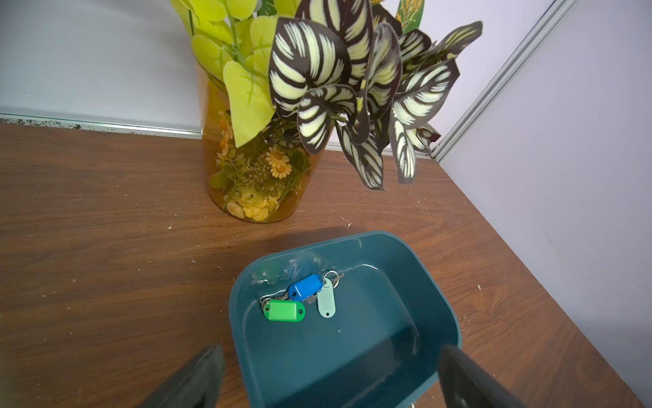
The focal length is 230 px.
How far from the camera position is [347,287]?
1.044 feet

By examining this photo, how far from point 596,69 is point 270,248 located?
2.276 feet

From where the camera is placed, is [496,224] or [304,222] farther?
[496,224]

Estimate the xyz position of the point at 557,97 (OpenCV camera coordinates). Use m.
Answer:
(0.504, -0.245, 0.498)

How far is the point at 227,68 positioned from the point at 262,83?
2.1cm

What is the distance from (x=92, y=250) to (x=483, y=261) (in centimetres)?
64.5

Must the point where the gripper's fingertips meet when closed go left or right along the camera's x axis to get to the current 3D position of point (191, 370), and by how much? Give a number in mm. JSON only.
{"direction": "left", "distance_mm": 45}

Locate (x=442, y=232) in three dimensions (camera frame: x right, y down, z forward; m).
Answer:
(0.254, 0.033, 0.500)

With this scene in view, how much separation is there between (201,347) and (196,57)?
0.761 ft

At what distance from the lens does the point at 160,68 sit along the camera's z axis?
0.321m

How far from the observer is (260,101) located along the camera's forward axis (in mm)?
134

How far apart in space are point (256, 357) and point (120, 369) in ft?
0.366

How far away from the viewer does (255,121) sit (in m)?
0.132

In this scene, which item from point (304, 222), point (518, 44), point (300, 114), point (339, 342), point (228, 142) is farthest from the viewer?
point (518, 44)

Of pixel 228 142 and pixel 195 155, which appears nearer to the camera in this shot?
pixel 228 142

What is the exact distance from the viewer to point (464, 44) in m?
0.161

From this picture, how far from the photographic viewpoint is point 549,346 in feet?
1.365

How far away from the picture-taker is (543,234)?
0.532 metres

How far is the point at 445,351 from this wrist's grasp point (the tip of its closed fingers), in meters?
0.046

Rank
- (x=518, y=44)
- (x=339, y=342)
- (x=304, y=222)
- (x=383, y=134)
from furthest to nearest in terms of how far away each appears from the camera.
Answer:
(x=518, y=44) > (x=304, y=222) > (x=339, y=342) > (x=383, y=134)

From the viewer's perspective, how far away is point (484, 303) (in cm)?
41.6

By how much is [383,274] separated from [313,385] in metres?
0.176

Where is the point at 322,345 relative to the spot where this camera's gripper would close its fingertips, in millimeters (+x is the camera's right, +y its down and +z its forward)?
(-5, 87, 165)

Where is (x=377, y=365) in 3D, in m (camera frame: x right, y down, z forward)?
(0.062, 0.165, 0.272)

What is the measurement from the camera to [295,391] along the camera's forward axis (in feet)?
0.741

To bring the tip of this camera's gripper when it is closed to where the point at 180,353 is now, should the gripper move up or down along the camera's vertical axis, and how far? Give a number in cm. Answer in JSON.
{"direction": "down", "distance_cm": 6.9}

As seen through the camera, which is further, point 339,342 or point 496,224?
point 496,224
